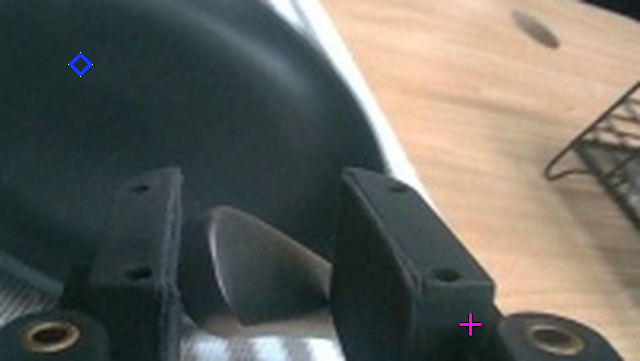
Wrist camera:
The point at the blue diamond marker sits 0.266m from the camera.
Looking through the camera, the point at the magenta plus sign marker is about 0.078m away.
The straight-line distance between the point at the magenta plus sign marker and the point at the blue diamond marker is 0.227m.
